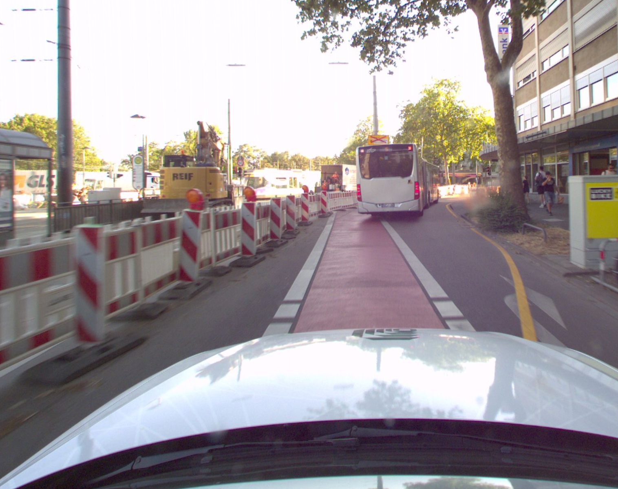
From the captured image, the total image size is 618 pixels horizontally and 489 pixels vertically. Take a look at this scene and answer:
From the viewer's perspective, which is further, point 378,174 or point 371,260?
point 378,174

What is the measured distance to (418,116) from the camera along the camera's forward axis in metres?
42.1

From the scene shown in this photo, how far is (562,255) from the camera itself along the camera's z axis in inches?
275

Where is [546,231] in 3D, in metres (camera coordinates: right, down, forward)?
(6.38, -0.26, 9.77)

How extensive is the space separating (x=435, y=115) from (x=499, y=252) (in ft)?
125

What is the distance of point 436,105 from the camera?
135 feet

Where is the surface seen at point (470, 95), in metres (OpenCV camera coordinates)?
(19.69, -17.57, 43.56)

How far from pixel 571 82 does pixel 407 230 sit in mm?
11911

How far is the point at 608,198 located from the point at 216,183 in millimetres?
15263

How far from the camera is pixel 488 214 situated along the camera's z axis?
11014 millimetres

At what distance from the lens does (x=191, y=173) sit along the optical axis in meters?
17.5

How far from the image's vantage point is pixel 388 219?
52.9 feet

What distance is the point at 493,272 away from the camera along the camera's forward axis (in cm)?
633

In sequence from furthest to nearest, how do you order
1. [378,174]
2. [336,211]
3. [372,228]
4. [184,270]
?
[336,211], [378,174], [372,228], [184,270]

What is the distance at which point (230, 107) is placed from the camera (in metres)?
31.6

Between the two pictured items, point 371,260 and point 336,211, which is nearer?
point 371,260

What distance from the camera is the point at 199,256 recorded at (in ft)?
20.5

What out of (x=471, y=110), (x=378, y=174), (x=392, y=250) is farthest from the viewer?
(x=471, y=110)

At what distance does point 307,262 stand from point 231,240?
4.92ft

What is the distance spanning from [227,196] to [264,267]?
1246 cm

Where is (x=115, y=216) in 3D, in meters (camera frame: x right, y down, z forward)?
(-7.00, -1.14, 16.31)

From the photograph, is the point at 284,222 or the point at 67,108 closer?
the point at 284,222

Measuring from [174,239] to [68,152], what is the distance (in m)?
10.3
